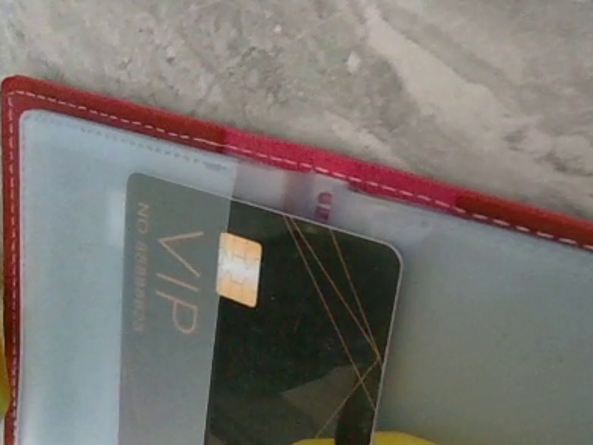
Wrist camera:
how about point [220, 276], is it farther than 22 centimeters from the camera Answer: No.
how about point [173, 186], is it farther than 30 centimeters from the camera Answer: No.
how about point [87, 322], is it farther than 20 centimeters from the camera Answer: No.
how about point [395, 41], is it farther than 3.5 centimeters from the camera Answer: Yes.
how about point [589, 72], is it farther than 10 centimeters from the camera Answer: No.
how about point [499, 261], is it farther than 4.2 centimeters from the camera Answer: Yes.
